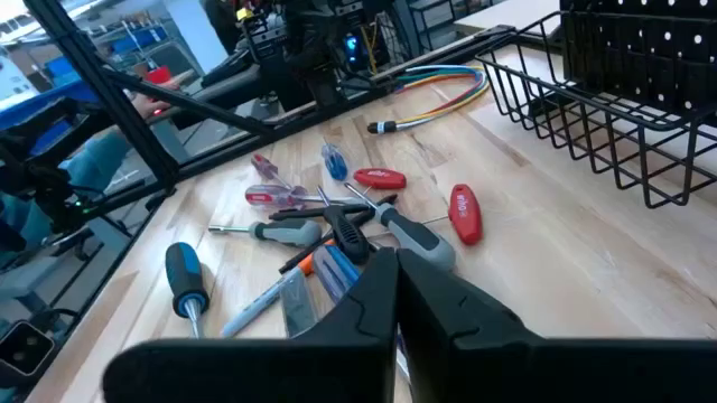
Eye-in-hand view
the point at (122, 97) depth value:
64 centimetres
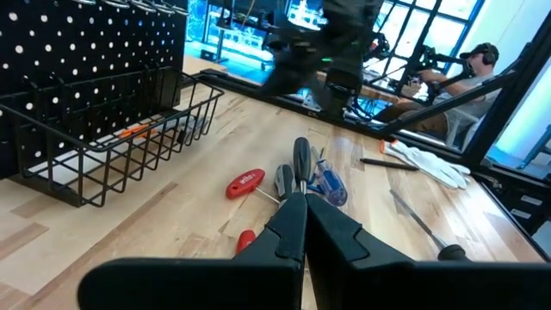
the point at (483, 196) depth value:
52 centimetres
